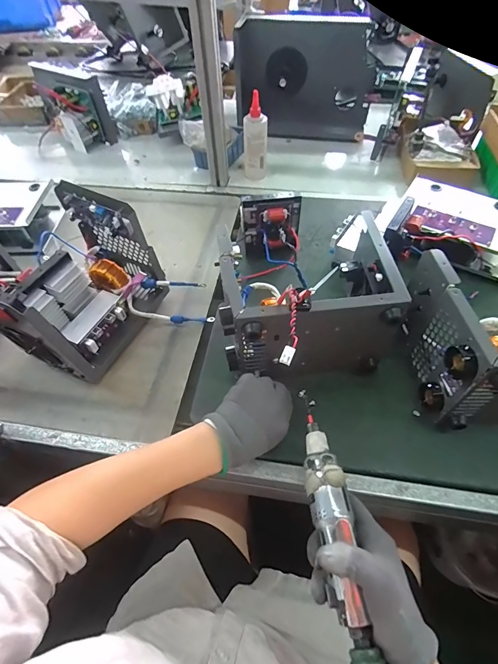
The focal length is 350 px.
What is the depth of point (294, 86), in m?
0.88
